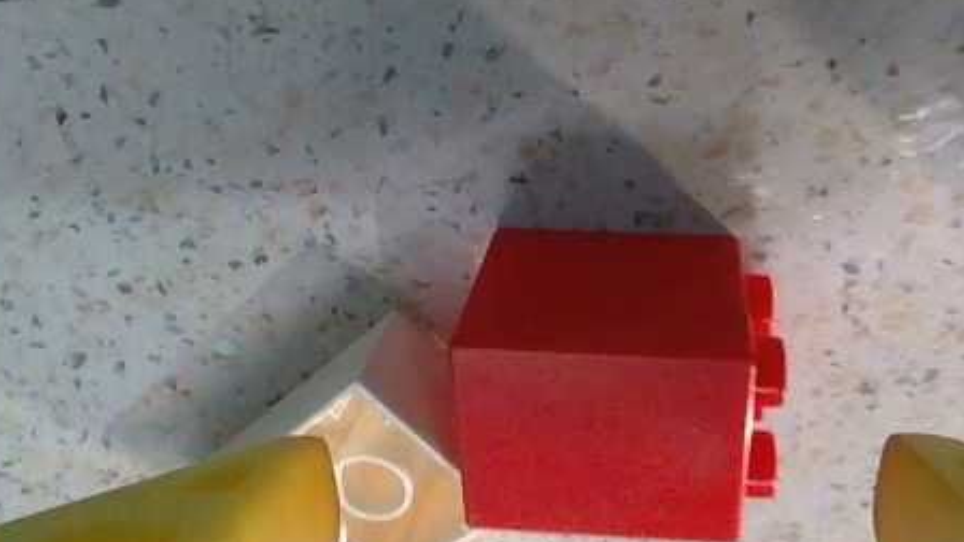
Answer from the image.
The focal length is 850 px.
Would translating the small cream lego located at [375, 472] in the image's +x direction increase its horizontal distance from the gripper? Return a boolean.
False
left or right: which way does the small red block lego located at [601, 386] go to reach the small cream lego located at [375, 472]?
Left.
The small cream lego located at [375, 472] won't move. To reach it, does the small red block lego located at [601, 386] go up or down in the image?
Down.
